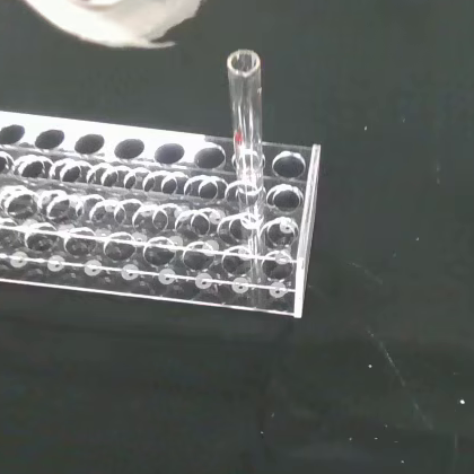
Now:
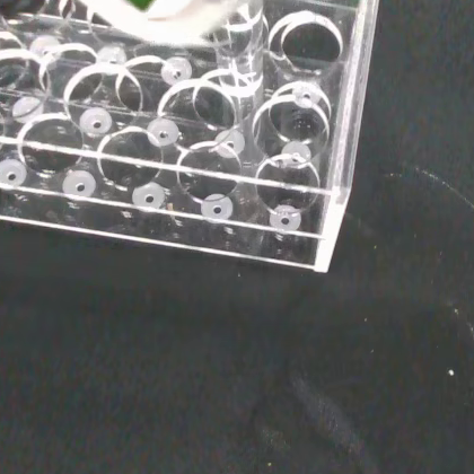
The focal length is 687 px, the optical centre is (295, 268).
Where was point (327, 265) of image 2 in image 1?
[301, 313]
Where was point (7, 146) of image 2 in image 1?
[126, 257]
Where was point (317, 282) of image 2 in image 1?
[295, 322]
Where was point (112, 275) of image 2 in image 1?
[183, 322]
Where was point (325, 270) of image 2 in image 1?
[300, 316]
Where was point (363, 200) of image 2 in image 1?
[320, 279]
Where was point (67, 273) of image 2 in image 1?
[159, 322]
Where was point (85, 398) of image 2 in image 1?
[171, 386]
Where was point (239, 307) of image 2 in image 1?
[253, 337]
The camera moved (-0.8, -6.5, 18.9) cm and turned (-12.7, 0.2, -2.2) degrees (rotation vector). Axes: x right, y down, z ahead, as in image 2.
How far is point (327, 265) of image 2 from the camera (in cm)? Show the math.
Same point in image 1: (301, 313)
Lens distortion: small
Without the rotation = (301, 313) rotated by (12.7, -0.2, 2.2) degrees = (300, 160)
Parallax in y = 160 - 265 = -105 px
Pixels from centre = 160 - 268 = -108 px
Depth = (focal length · move down - pixels from centre · move ahead) / parallax = (687 · (-6.5) - (-108) · 18.9) / (-105) = (-4465.5 - (-2041.2)) / (-105) = -2424.3 / (-105) = 23.1 cm
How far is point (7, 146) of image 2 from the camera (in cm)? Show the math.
Same point in image 1: (126, 257)
Lens distortion: small
Without the rotation = (126, 257) rotated by (12.7, -0.2, 2.2) degrees = (122, 95)
Parallax in x = 122 - 7 = 115 px
Pixels from centre = 122 - 295 = -173 px
Depth = (focal length · move right - pixels from centre · move ahead) / parallax = (687 · (-0.8) - (-173) · 18.9) / 115 = (-549.6 - (-3269.7)) / 115 = 2720.1 / 115 = 23.7 cm
